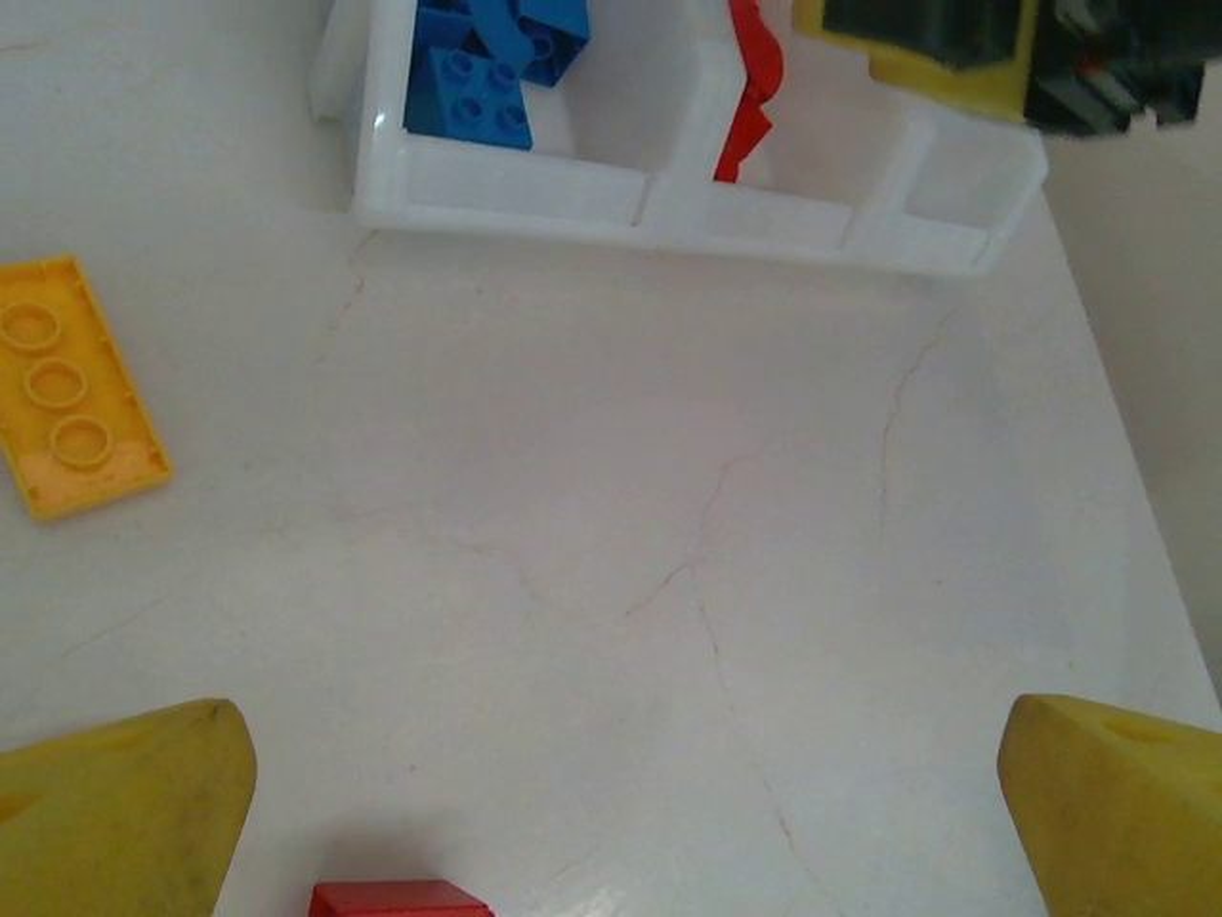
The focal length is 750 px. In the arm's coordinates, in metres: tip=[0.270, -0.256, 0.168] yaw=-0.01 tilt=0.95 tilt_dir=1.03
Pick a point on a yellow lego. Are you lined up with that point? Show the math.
Yellow lego: pixel (83, 447)
Spot straight below the gripper: (319, 726)
Offset right in the image: about -0.069 m
Offset up in the image: about 0.068 m
Image right, in the arm's axes = (cos(yaw), sin(yaw)) = (cos(-0.01), sin(-0.01)) = (1.000, -0.010)
Image up, in the arm's axes = (-sin(yaw), cos(yaw)) = (0.010, 1.000)
Move = offset right * image right + offset up * image up = -0.069 * (1.000, -0.010) + 0.068 * (0.010, 1.000) = (-0.068, 0.069) m
Goal = tip + move = (0.270, -0.256) + (-0.068, 0.069) = (0.202, -0.187) m
Distance to move = sqrt((-0.068)^2 + 0.069^2) = 0.097 m
Lined up (within 0.02 m)? 0.097 >= 0.02, so no
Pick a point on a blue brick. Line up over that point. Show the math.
Blue brick: pixel (464, 96)
Spot straight below the gripper: (319, 726)
Offset right in the image: about 0.011 m
Offset up in the image: about 0.190 m
Image right, in the arm's axes = (cos(yaw), sin(yaw)) = (cos(-0.01), sin(-0.01)) = (1.000, -0.010)
Image up, in the arm's axes = (-sin(yaw), cos(yaw)) = (0.010, 1.000)
Move = offset right * image right + offset up * image up = 0.011 * (1.000, -0.010) + 0.190 * (0.010, 1.000) = (0.013, 0.190) m
Goal = tip + move = (0.270, -0.256) + (0.013, 0.190) = (0.283, -0.066) m
Distance to move = sqrt(0.013^2 + 0.190^2) = 0.190 m
Lined up already (within 0.02 m)? 0.190 >= 0.02, so no
